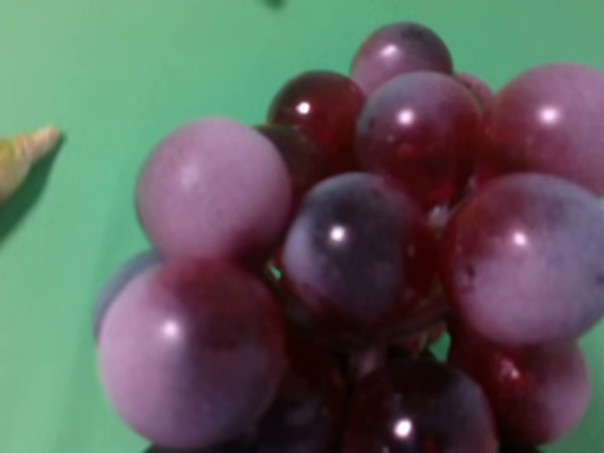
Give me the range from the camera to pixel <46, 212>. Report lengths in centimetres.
27.9
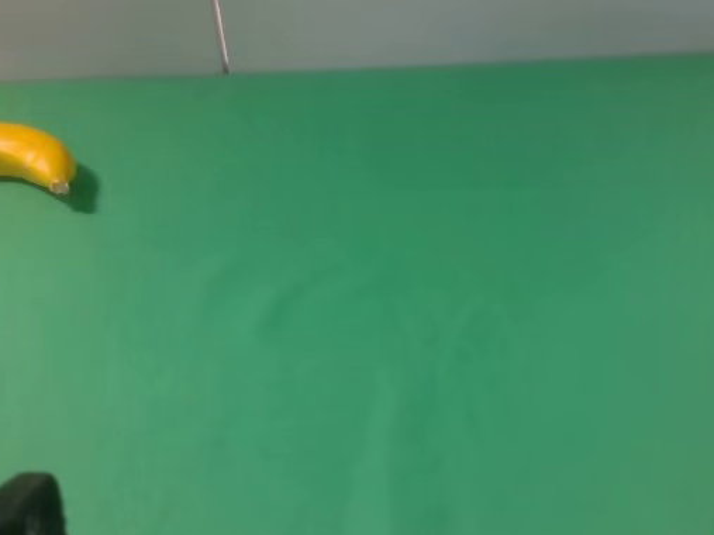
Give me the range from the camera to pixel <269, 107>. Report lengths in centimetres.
62.7
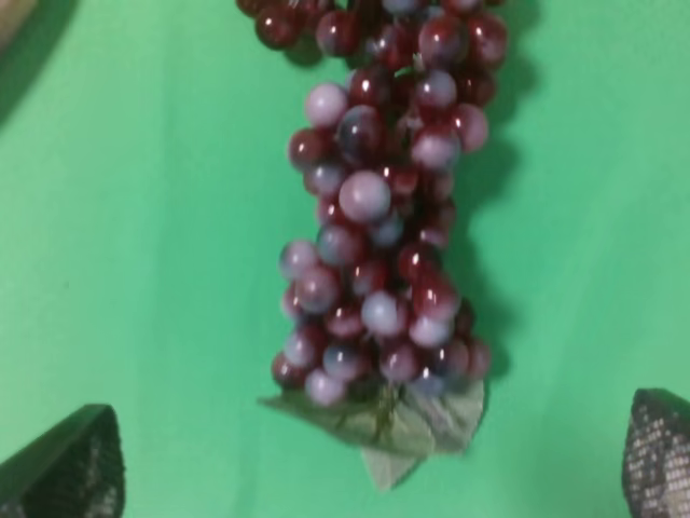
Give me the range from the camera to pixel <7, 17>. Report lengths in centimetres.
27.7
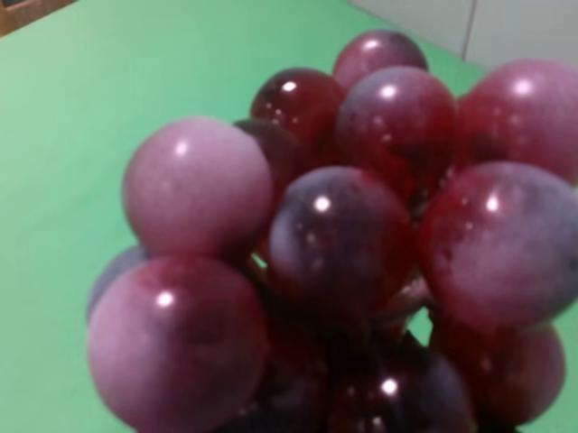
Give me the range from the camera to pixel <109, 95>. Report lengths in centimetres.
51.2
